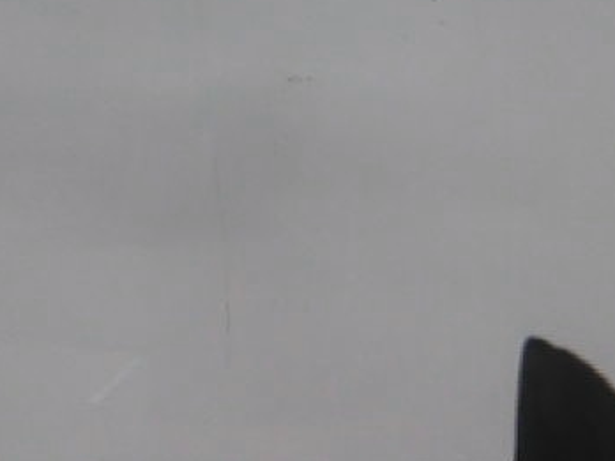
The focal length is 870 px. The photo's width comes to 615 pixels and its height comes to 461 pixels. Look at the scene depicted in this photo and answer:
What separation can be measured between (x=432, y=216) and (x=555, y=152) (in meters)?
0.049

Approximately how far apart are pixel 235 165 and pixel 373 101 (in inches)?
2.16

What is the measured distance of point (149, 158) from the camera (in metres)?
0.316

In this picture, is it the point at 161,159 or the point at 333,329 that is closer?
the point at 161,159

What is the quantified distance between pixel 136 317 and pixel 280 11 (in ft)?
0.429

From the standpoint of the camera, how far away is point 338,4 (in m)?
0.299

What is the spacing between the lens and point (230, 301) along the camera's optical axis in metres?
0.339

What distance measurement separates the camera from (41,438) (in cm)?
35.9

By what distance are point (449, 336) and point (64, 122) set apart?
0.169 metres

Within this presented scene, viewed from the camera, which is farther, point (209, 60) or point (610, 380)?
point (610, 380)

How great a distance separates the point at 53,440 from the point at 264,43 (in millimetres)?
187

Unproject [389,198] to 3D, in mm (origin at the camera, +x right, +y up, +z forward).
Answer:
(30, 12, 326)

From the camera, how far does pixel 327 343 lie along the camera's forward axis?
348 mm

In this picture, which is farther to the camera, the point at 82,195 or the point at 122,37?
the point at 82,195

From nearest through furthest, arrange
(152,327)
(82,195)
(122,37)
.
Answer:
(122,37) < (82,195) < (152,327)

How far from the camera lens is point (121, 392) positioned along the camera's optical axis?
35.2 centimetres

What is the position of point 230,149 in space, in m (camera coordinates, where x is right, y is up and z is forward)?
(-0.028, 0.030, 0.316)

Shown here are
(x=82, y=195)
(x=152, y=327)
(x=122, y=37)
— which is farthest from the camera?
(x=152, y=327)

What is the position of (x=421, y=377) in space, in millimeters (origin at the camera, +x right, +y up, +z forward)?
(45, -58, 355)

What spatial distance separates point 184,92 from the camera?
308 millimetres

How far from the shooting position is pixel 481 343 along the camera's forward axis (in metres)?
0.350

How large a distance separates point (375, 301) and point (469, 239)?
0.140ft

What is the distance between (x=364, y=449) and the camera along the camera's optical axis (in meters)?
0.366
